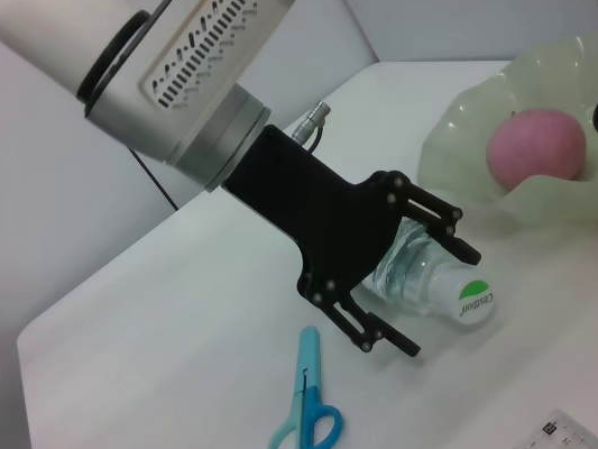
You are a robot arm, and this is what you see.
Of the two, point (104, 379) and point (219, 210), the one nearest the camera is point (104, 379).
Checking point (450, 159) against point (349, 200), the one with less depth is point (349, 200).
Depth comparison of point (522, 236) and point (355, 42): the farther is point (355, 42).
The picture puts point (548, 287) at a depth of 415 mm.
